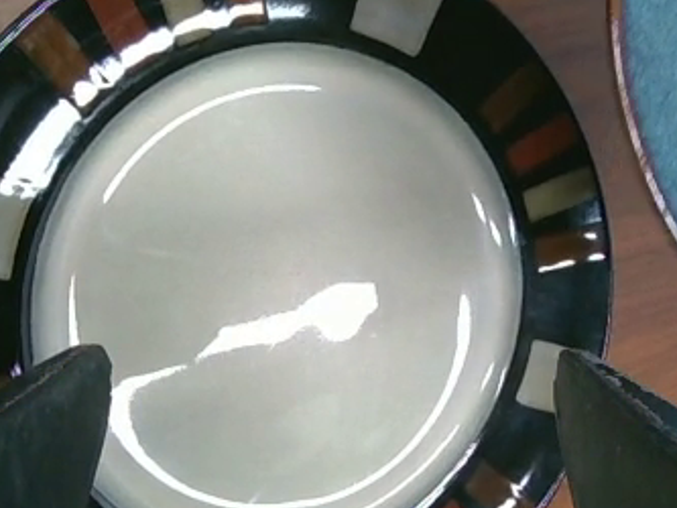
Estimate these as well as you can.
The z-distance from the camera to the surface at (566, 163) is 26.9cm.
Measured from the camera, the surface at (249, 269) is 24.2cm away.
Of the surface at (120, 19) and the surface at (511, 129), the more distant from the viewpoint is the surface at (511, 129).
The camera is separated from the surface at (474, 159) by 26.6cm.
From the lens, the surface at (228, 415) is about 24.3cm away.
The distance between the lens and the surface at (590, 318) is 27.8cm.
